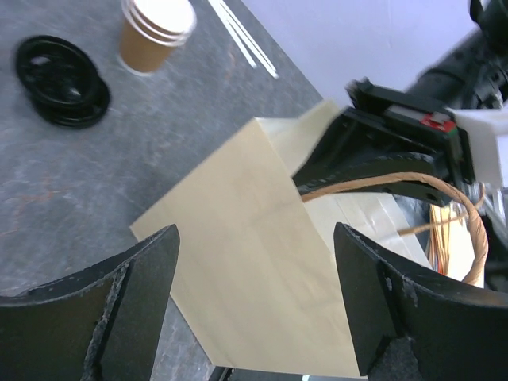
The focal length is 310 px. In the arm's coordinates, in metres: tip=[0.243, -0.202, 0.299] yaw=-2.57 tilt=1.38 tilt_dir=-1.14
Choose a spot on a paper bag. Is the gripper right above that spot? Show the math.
Paper bag: at (256, 294)
Spot straight below the gripper: (117, 298)
Offset right in the image ≈ 0.078 m
Offset up in the image ≈ -0.010 m
Image right, in the arm's axes = (cos(yaw), sin(yaw)) = (cos(-2.57), sin(-2.57)) = (-0.841, -0.541)
Image up, in the arm's axes = (-sin(yaw), cos(yaw)) = (0.541, -0.841)
Move = offset right × image right + offset up × image up = 0.078 × (-0.841, -0.541) + (-0.010) × (0.541, -0.841) = (-0.071, -0.034) m
New position = tip + move = (0.243, -0.202) + (-0.071, -0.034) = (0.172, -0.236) m
Length of the move = √((-0.071)² + (-0.034)²) = 0.079 m
Lined up (within 0.02 m)? 0.079 ≥ 0.02, so no
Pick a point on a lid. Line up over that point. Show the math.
Lid: at (173, 16)
Spot straight below the gripper: (117, 298)
Offset right in the image ≈ -0.022 m, after correcting for the viewing angle (in raw pixels, the point is right of the landing spot)
Offset up in the image ≈ 0.343 m
Image right, in the arm's axes = (cos(yaw), sin(yaw)) = (cos(-2.57), sin(-2.57)) = (-0.841, -0.541)
Image up, in the arm's axes = (-sin(yaw), cos(yaw)) = (0.541, -0.841)
Move = offset right × image right + offset up × image up = -0.022 × (-0.841, -0.541) + 0.343 × (0.541, -0.841) = (0.204, -0.277) m
New position = tip + move = (0.243, -0.202) + (0.204, -0.277) = (0.447, -0.479) m
Length of the move = √(0.204² + (-0.277)²) = 0.344 m
Lined up before moving (within 0.02 m)? 0.344 ≥ 0.02, so no
